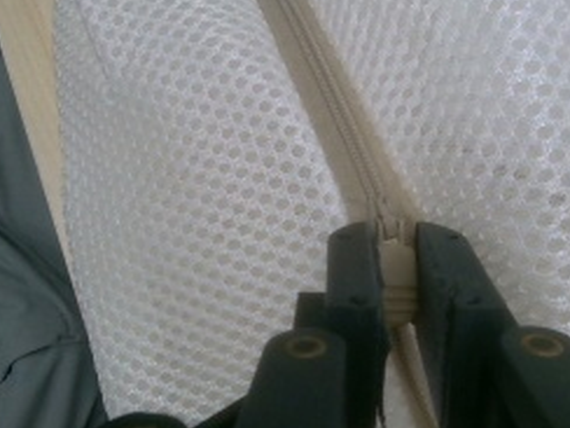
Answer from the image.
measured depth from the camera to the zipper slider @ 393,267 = 9.2 centimeters
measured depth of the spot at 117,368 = 12.5 centimeters
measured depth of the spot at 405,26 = 11.1 centimeters
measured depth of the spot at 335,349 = 6.6 centimeters
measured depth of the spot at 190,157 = 11.1 centimeters
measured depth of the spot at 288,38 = 12.4 centimeters
